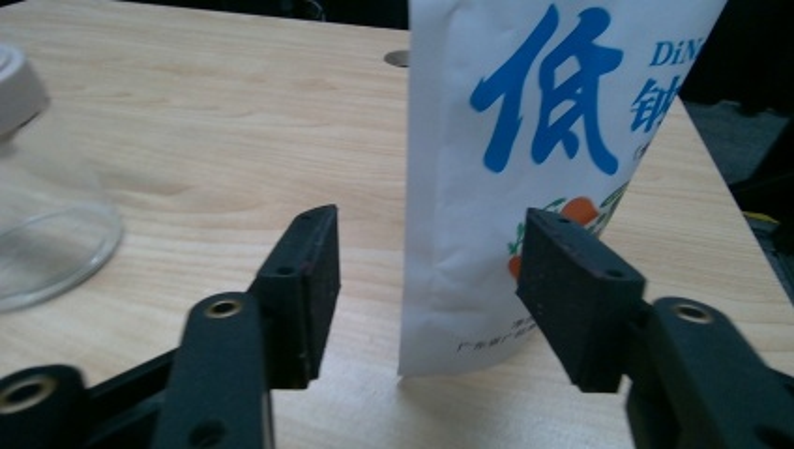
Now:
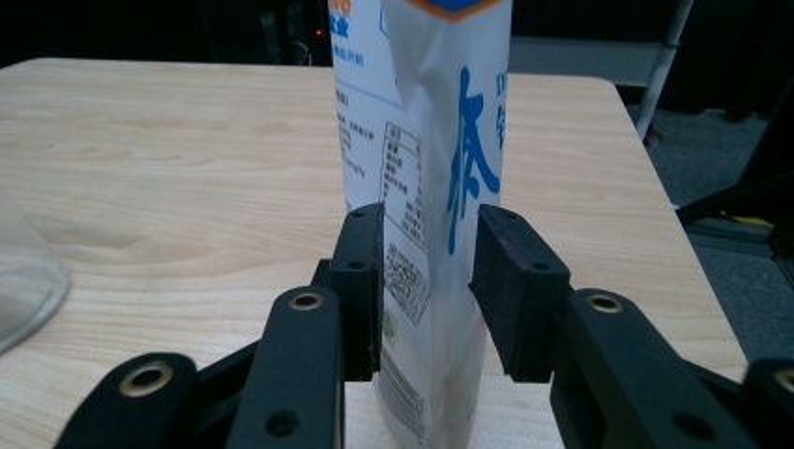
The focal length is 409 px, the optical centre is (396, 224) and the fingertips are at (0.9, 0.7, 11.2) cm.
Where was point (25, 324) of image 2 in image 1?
[82, 266]
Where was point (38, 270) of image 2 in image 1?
[89, 213]
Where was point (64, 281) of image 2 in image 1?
[117, 226]
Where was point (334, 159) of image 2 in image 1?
[381, 121]
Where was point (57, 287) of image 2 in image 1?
[110, 231]
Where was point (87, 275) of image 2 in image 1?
[139, 221]
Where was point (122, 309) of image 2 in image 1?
[180, 257]
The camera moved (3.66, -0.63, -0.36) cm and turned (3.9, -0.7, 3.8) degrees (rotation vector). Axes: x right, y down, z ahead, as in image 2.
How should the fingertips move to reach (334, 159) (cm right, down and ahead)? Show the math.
In image 1: (381, 121)
Lens distortion: small
Corrected for the turn = (381, 121) rotated by (-3.9, 0.7, -3.8) degrees = (380, 151)
Parallax in x = 380 − 334 = 46 px
Pixels from centre = 380 − 396 = -16 px
Depth = (focal length × move right − pixels from centre × move ahead) ÷ parallax = (409 × 3.66 − (-16) × (-0.36)) ÷ 46 = (1496.94 − 5.76) ÷ 46 = 1491.18 ÷ 46 = 32.4 cm
Right of the camera = (x − centre x) × depth ÷ focal length = (334 − 396) × 32.4 ÷ 409 = -4.9 cm
Down from the camera = (y − centre y) × depth ÷ focal length = (159 − 224) × 32.4 ÷ 409 = -5.1 cm
Offset = (right, down, depth) − fingertips = (-4.9, -5.1, 32.4) − (0.9, 0.7, 11.2) = (-5.8, -5.8, 21.2) cm
Would closing now pinch that exact spot? no
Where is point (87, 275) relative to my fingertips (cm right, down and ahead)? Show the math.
In image 1: (139, 221)
Lens distortion: small
Corrected for the turn = (139, 221) rotated by (-3.9, 0.7, -3.8) degrees = (146, 266)
Parallax in x = 146 − 87 = 59 px
Pixels from centre = 146 − 396 = -250 px
Depth = (focal length × move right − pixels from centre × move ahead) ÷ parallax = (409 × 3.66 − (-250) × (-0.36)) ÷ 59 = (1496.94 − 90) ÷ 59 = 1406.94 ÷ 59 = 23.8 cm
Right of the camera ≈ -18.2 cm
Down from the camera ≈ 3.1 cm
Offset = (right, down, depth) − fingertips = (-18.2, 3.1, 23.8) − (0.9, 0.7, 11.2) = (-19.1, 2.4, 12.6) cm
Would closing now pinch that exact spot? no
